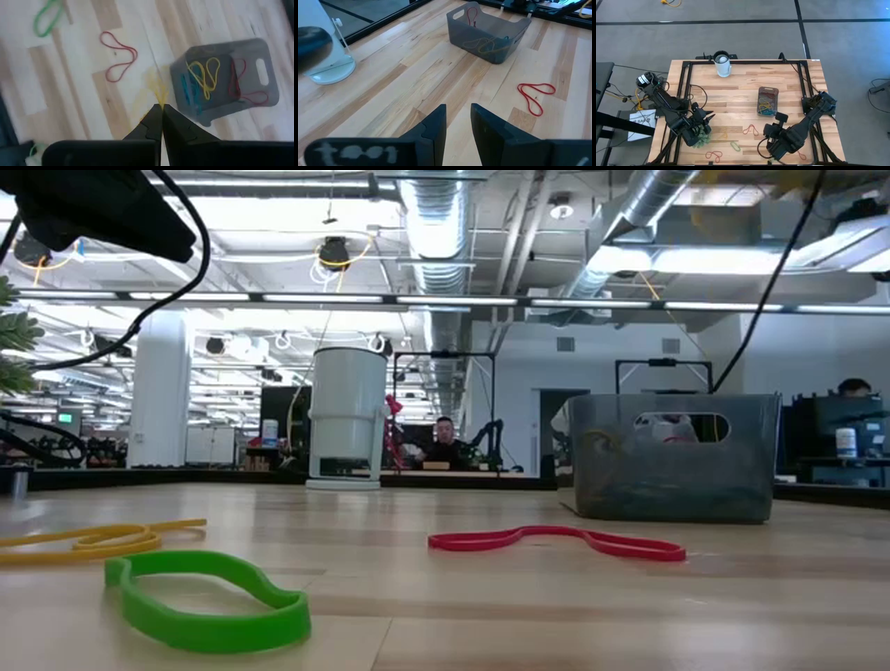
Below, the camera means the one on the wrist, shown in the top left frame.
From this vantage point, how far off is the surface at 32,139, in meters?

0.251 meters

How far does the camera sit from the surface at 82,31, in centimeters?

28.7 centimeters

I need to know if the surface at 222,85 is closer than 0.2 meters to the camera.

no

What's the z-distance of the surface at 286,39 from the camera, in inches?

17.2 inches

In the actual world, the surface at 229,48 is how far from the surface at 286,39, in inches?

11.1 inches

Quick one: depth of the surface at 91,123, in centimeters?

27.8 centimeters

